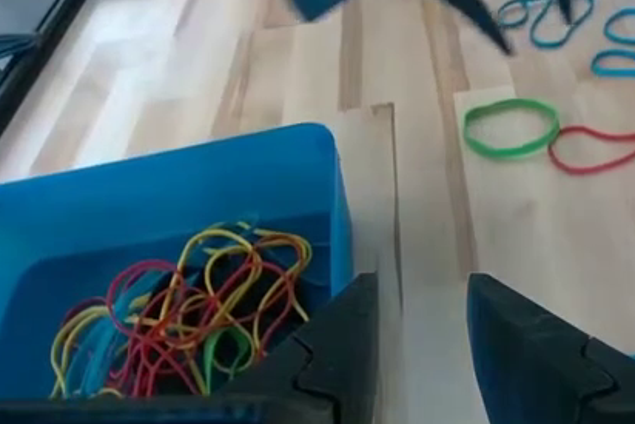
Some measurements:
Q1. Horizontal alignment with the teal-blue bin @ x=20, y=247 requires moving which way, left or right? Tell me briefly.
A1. Left for the teal-blue bin @ x=20, y=247.

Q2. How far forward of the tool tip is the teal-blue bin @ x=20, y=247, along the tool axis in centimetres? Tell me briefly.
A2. 20.7 cm from the fingertips.

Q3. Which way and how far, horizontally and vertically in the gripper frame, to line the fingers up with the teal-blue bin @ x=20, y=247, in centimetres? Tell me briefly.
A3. It's 25.2 cm to the left and 8.3 cm down.

